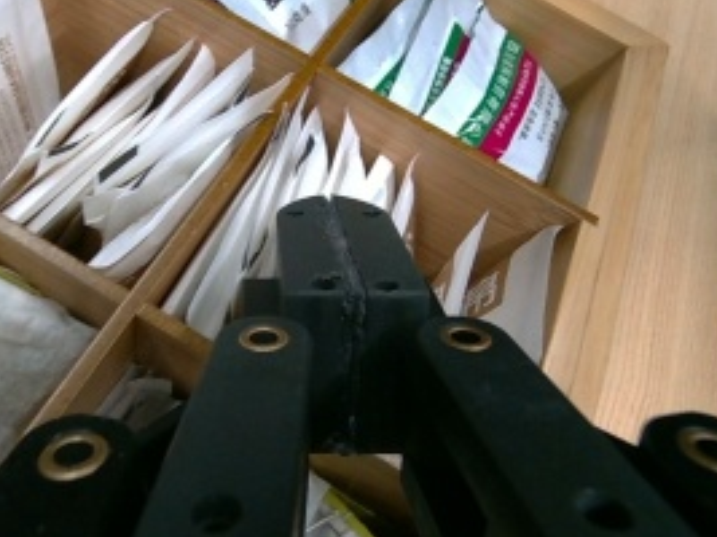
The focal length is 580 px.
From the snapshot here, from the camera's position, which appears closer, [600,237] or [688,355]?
[600,237]

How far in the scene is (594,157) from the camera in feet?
0.488

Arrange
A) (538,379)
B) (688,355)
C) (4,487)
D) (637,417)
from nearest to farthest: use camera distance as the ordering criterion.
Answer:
1. (4,487)
2. (538,379)
3. (637,417)
4. (688,355)

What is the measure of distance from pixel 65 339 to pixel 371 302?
5.4cm

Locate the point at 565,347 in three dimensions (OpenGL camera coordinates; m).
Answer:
(0.038, -0.015, -0.115)

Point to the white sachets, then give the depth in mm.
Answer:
(310, 170), 117 mm

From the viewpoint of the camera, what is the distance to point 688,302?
0.242 metres

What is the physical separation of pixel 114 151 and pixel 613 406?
17.8cm

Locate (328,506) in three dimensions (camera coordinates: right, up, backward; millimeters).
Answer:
(-6, -43, -105)

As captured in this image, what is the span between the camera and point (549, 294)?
12.5cm

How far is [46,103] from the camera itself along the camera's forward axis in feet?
0.478

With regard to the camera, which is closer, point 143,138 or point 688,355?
point 143,138

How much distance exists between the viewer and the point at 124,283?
0.096 m

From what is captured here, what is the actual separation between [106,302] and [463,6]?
0.133 metres

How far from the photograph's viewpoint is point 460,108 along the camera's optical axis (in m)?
0.154

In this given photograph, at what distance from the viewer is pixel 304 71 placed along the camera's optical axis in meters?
0.127

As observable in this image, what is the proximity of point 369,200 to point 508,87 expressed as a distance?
0.209ft

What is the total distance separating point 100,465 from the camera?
53mm
